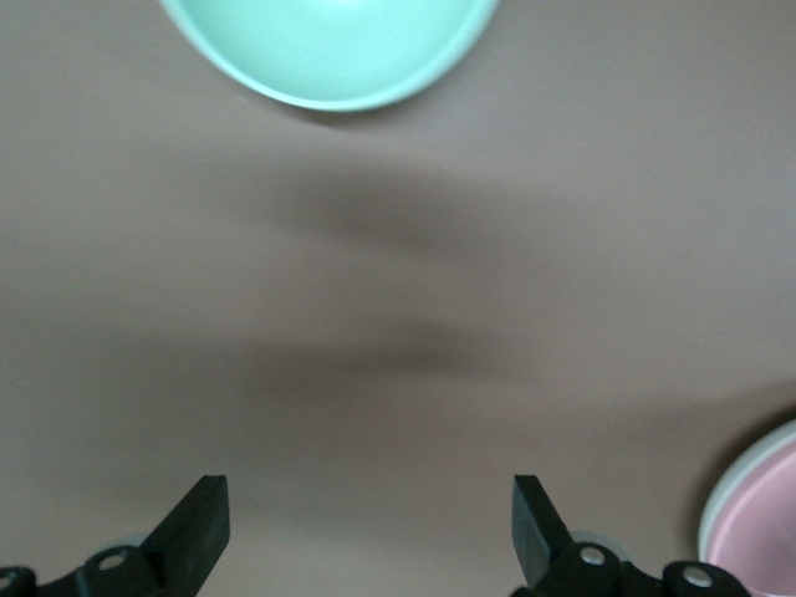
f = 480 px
Distance from the jaw tips to the small pink bowl at (748, 529) along the approach axis? Tell me briefly.
Answer: 5.9 inches in the pointing direction.
How far forward until the jaws are level with the mint-green bowl at (319, 55)? Answer in a sentence.
Answer: It's 2.9 inches.
Where does the small pink bowl at (748, 529) sit, left or right, with respect to the gripper? Tell me briefly.
Answer: Right, I think.
Does the mint-green bowl at (319, 55) appear on the left or right relative to the tool tip? Answer in a sentence.
Answer: The answer is left.
